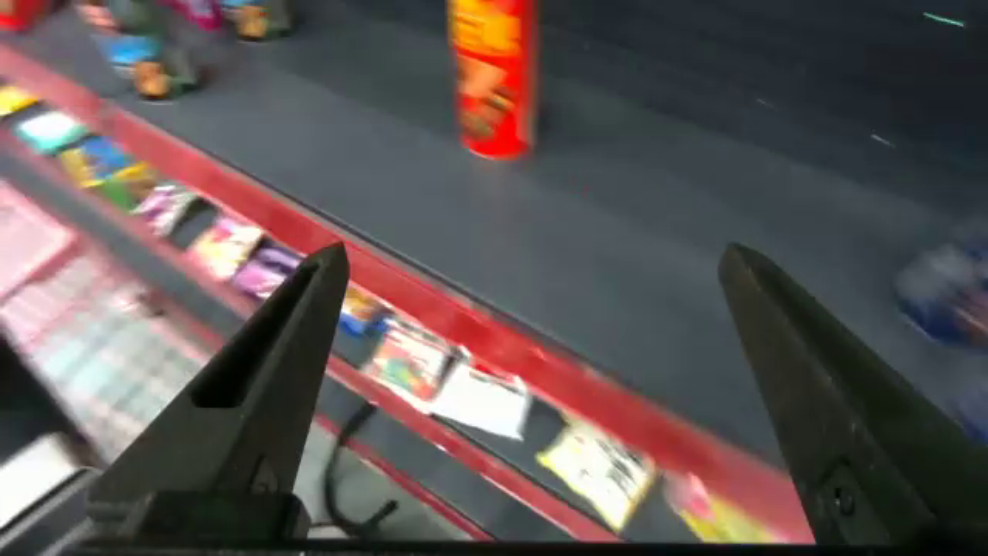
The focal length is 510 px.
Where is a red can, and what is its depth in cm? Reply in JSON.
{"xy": [491, 23], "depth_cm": 36.6}
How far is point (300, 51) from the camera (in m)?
0.593
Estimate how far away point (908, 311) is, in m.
0.371
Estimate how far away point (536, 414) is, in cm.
76.0
